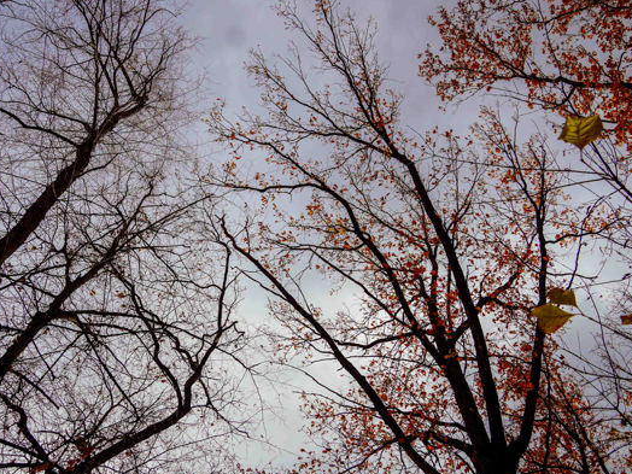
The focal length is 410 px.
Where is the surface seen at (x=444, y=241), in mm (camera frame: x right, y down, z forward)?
(2007, 41, 6545)

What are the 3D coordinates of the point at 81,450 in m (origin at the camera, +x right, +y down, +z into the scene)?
(-2.51, 2.25, 4.40)

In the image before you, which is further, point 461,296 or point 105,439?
point 461,296

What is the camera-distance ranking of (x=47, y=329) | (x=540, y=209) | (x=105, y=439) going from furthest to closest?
(x=540, y=209), (x=47, y=329), (x=105, y=439)

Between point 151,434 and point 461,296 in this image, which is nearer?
point 151,434

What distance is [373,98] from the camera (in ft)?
26.9

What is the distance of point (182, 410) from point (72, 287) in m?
2.19

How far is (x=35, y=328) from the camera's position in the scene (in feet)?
15.0

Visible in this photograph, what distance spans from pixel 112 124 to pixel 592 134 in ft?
22.1

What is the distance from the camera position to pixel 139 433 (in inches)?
196

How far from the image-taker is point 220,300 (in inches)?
245

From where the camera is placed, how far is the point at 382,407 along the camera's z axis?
17.8 ft

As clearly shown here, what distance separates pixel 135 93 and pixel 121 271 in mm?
3275

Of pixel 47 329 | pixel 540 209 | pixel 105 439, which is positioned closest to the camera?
pixel 105 439

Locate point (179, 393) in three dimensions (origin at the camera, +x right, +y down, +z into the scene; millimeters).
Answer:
(-1867, 2097, 5602)

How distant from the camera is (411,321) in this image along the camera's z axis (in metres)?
6.23

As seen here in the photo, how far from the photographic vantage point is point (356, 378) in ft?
18.0

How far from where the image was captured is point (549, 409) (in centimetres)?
370

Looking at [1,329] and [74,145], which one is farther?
[74,145]

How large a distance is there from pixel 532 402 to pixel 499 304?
1878mm

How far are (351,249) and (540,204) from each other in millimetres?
3114

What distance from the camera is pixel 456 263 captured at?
6.29m

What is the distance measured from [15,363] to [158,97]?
4.75m
